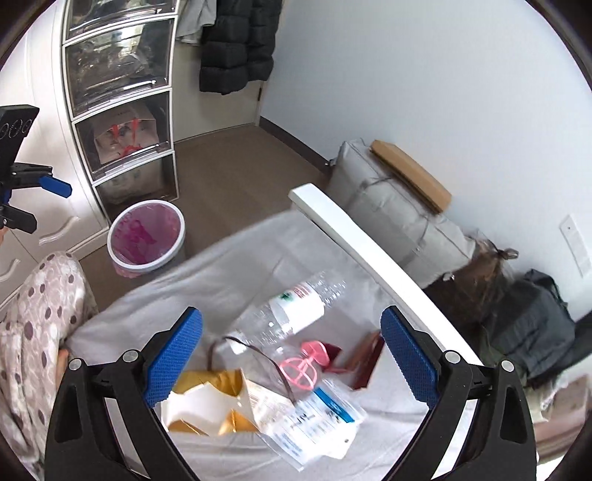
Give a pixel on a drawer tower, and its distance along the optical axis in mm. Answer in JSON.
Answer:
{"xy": [121, 100], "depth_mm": 475}

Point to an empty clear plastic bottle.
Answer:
(296, 308)

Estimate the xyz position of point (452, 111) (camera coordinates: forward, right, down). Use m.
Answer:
(0.668, 0.697, -0.588)

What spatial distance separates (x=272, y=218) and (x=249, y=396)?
1.126 ft

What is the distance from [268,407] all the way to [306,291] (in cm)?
19.0

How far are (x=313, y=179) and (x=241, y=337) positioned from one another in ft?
3.922

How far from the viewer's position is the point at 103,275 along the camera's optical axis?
713 millimetres

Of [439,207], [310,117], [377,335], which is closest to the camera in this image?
[377,335]

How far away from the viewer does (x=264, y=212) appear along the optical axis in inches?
43.41

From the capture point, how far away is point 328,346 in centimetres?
31.1

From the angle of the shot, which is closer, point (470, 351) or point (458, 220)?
point (470, 351)

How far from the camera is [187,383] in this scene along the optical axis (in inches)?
10.02

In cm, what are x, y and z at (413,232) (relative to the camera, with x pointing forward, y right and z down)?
(75.9, 45.5, -5.5)

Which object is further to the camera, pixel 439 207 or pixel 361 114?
pixel 361 114

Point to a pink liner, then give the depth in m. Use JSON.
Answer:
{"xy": [145, 236], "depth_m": 0.705}

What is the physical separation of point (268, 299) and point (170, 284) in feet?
0.571

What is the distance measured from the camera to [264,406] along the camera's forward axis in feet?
0.905

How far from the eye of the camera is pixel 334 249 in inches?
18.22

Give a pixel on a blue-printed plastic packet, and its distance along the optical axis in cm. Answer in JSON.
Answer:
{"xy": [314, 417], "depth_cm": 27.5}

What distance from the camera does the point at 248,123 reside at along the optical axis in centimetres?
157.4

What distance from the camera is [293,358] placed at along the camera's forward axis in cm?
31.2

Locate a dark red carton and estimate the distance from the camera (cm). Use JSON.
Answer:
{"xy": [369, 360], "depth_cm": 30.9}
